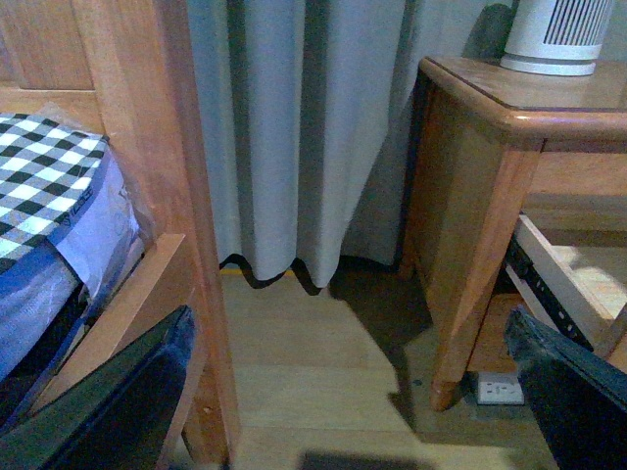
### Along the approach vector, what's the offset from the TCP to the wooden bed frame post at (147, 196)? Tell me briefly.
233 mm from the fingertips.

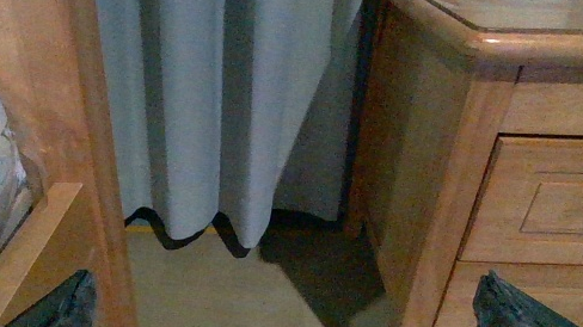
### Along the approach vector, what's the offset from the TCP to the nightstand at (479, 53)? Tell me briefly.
310 mm from the fingertips.

